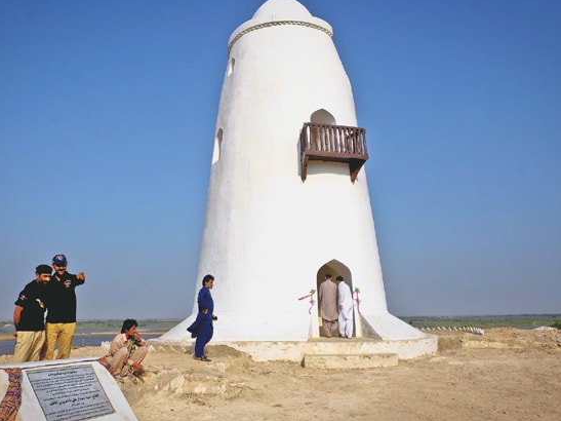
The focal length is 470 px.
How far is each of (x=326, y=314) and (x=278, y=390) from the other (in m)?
4.50

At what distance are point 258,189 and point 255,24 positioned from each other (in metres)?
4.89

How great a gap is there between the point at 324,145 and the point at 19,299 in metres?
8.05

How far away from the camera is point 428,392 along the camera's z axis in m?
6.99

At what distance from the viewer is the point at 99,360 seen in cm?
524

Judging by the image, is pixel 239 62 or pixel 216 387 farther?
pixel 239 62

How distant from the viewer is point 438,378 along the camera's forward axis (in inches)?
320

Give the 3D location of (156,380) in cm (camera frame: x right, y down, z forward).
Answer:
(-168, 229, 633)

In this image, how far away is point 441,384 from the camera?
763 centimetres

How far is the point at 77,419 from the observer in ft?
12.7

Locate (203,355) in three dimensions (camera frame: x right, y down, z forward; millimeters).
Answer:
(-1388, 2608, 8448)

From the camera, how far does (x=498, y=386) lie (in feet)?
24.6

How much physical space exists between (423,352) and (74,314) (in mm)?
7619

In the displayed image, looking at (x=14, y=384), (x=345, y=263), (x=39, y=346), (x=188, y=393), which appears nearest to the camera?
(x=14, y=384)

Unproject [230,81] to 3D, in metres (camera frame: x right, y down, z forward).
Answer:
(-1.44, -3.69, 13.42)

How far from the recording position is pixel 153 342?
35.0ft

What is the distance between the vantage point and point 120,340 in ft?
19.6

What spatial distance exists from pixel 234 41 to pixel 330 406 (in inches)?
427

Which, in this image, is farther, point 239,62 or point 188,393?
point 239,62

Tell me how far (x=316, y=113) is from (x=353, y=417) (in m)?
8.91

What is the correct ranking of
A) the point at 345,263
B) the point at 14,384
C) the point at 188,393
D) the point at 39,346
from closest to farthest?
the point at 14,384
the point at 39,346
the point at 188,393
the point at 345,263

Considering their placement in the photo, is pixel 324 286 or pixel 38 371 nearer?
pixel 38 371

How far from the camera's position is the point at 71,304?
583 cm
